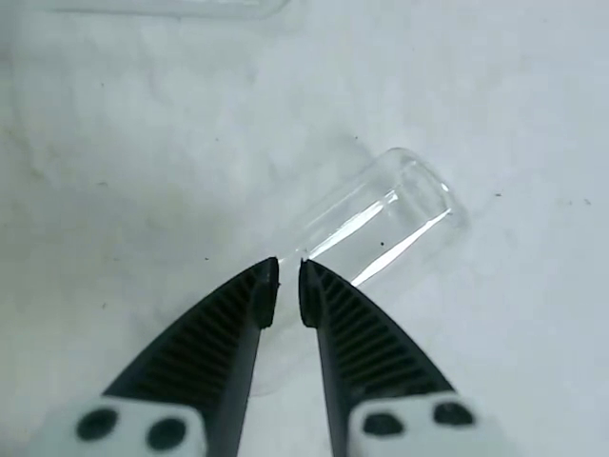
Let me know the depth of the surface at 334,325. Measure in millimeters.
Depth: 109mm.
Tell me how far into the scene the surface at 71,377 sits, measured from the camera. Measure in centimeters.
I'd say 18.3cm.
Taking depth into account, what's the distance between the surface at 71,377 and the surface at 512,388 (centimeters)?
Close to 20.1cm.
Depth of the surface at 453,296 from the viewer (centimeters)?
It's 20.5cm away.
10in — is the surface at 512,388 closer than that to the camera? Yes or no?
Yes
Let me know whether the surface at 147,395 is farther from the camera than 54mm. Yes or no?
Yes
